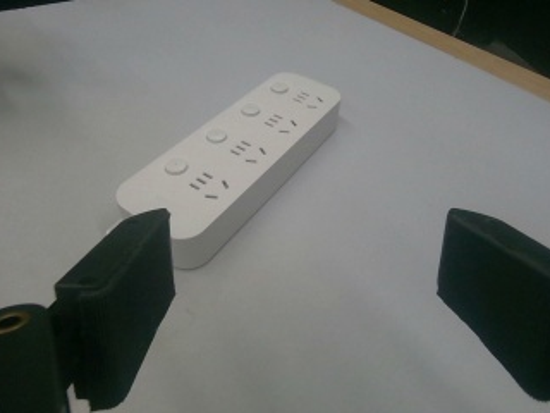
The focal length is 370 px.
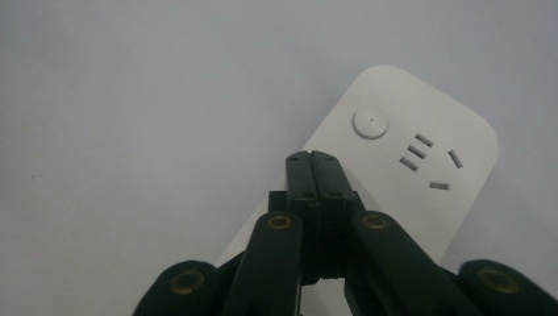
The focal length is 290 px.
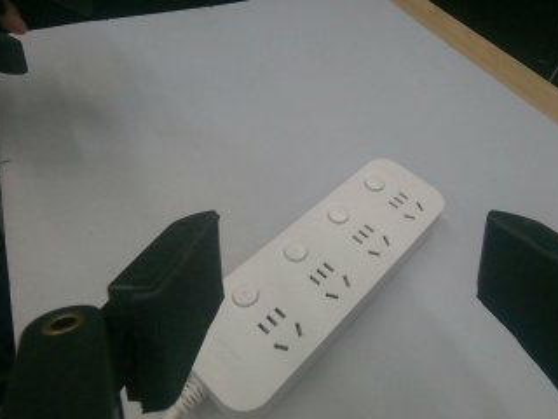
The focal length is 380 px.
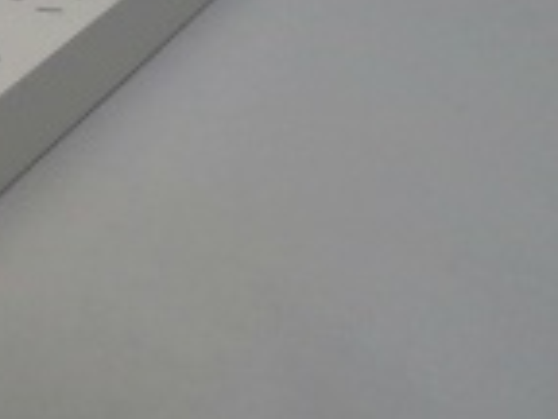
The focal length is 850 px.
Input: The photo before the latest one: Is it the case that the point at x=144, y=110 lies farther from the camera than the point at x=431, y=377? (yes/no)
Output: yes
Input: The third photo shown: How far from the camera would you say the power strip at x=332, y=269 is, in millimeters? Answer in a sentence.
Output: Along the camera's viewing axis, the power strip at x=332, y=269 is 234 millimetres out.
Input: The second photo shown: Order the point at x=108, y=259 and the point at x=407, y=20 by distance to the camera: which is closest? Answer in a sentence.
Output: Weighing the point at x=108, y=259 against the point at x=407, y=20 for camera distance, the nearer is the point at x=108, y=259.
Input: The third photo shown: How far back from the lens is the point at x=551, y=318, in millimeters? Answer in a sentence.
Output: Along the camera's viewing axis, the point at x=551, y=318 is 71 millimetres out.
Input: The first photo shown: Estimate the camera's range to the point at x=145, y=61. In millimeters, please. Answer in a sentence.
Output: As far as I can tell, the point at x=145, y=61 is 404 millimetres from the camera.
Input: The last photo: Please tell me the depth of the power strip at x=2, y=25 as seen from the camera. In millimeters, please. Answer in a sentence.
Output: Looking through the camera, the power strip at x=2, y=25 is about 240 millimetres away.
